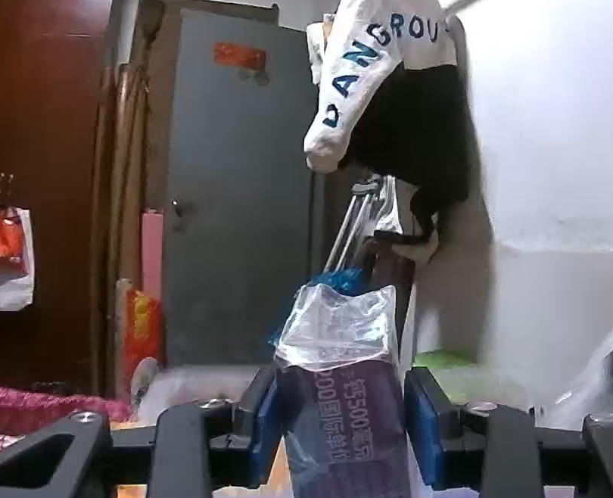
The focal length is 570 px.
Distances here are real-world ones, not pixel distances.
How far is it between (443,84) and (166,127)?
1.588m

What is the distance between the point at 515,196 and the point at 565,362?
426mm

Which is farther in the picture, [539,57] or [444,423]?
[539,57]

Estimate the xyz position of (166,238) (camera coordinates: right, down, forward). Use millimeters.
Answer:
(-678, -53, 2688)

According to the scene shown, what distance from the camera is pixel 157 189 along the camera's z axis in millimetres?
2710

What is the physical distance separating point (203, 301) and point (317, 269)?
2.035ft

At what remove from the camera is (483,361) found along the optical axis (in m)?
1.394

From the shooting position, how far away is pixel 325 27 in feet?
5.510

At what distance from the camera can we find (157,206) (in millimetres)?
2717

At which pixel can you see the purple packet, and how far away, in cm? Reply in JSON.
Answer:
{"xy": [350, 445], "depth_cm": 13.5}

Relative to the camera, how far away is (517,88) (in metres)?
1.296

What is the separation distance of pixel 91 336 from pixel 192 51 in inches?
57.06

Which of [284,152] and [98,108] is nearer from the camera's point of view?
[98,108]

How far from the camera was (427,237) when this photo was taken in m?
1.565

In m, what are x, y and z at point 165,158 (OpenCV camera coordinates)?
(-0.690, -0.438, 2.676)

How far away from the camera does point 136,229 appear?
268.5cm

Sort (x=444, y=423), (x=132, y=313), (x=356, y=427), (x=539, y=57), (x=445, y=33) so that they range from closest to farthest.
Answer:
1. (x=444, y=423)
2. (x=356, y=427)
3. (x=539, y=57)
4. (x=445, y=33)
5. (x=132, y=313)

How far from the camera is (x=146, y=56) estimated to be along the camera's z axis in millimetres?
2795
